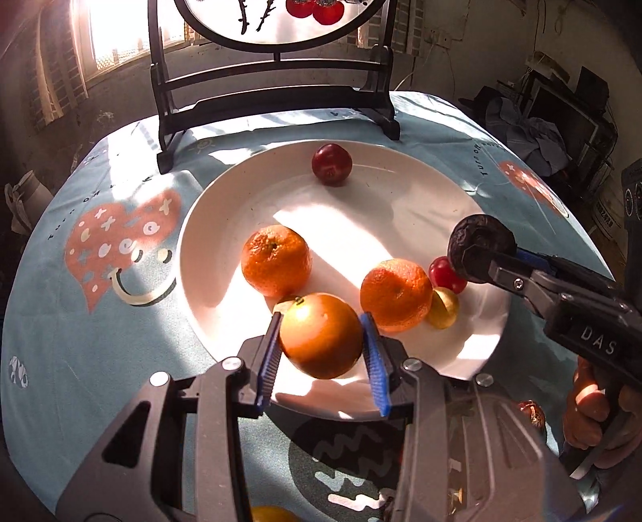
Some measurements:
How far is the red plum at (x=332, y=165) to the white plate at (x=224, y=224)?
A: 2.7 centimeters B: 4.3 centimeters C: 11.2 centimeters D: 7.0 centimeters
C
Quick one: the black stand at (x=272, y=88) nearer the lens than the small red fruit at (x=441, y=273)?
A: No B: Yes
A
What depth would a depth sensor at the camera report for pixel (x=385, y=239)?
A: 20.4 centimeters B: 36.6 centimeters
A
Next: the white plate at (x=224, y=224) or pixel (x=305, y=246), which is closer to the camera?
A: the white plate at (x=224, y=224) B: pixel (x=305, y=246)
B
